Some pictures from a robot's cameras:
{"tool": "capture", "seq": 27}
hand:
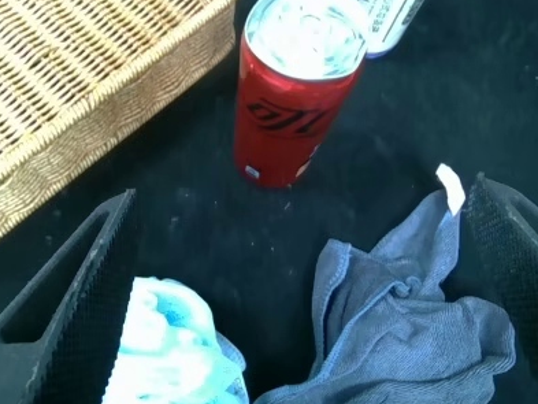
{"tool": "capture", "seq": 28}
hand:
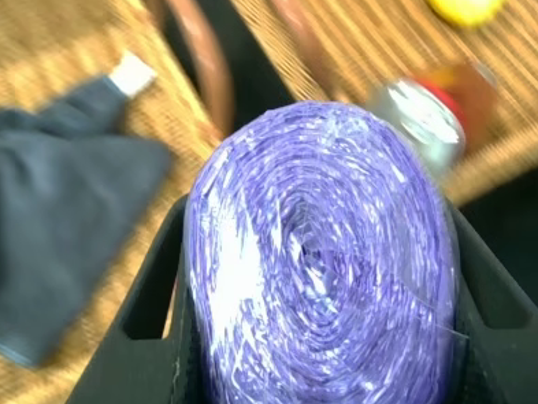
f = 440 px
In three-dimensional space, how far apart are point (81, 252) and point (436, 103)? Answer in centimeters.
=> 23.1
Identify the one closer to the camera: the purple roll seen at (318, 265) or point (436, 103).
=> purple roll seen at (318, 265)
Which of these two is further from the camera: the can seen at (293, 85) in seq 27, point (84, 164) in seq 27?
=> point (84, 164) in seq 27
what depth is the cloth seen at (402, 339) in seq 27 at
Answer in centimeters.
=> 25.8
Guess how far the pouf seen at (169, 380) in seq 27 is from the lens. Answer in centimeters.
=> 19.4
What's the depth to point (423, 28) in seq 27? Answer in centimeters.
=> 37.7
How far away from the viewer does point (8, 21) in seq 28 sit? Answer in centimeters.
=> 35.8
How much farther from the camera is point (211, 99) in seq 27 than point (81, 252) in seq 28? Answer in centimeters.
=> 4.7
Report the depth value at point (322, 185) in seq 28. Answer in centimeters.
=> 8.3
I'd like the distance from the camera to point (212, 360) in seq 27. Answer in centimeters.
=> 20.4
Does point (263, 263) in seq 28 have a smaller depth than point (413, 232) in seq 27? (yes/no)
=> yes
